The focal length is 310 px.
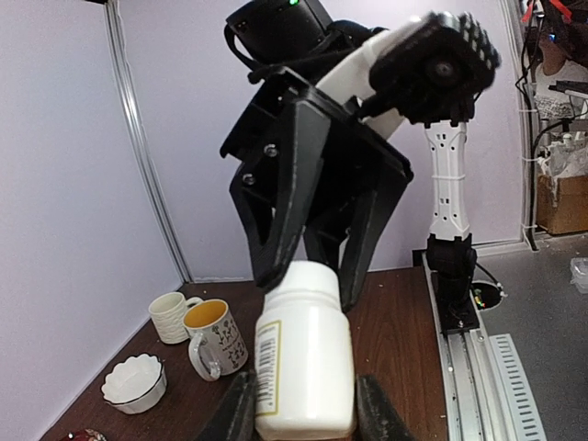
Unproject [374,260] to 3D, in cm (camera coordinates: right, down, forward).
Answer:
(18.9, 8.0, 79.7)

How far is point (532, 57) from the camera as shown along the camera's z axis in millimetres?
468

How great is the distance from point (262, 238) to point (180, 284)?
0.927 m

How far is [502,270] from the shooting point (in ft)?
1.912

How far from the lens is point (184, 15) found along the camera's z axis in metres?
0.658

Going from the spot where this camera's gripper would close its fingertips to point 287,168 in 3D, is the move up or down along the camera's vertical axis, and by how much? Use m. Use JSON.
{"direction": "up", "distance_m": 0.077}

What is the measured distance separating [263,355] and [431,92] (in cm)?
12.0

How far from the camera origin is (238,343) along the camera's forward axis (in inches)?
20.28

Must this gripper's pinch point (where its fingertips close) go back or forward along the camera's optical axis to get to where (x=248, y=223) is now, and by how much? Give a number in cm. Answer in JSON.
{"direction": "forward", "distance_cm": 4.8}

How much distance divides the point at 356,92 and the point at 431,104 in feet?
0.128

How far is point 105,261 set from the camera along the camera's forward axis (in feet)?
2.231

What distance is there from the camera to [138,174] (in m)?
0.837

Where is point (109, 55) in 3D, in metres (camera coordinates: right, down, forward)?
(-0.587, -0.531, 0.714)

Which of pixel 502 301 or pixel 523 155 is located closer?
pixel 502 301

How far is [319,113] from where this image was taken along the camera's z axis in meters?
0.133

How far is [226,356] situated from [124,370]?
0.238 m

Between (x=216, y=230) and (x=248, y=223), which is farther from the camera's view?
(x=216, y=230)

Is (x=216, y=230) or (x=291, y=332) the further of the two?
(x=216, y=230)

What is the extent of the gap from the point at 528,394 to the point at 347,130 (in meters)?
0.434

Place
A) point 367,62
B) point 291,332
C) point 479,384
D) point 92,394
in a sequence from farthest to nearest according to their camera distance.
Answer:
point 92,394
point 479,384
point 367,62
point 291,332

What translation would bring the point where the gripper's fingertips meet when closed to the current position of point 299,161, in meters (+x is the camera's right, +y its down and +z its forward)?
(-0.002, -0.080, 0.027)

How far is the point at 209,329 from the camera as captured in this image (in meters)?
0.467

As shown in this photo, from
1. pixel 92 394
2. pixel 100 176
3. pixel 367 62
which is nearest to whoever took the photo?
pixel 367 62

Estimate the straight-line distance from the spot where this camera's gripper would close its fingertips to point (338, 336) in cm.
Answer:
2.2

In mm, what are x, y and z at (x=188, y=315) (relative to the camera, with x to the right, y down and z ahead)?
(-204, 153, 516)

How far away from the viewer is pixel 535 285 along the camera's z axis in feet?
1.651

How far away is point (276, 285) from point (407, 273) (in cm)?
64.4
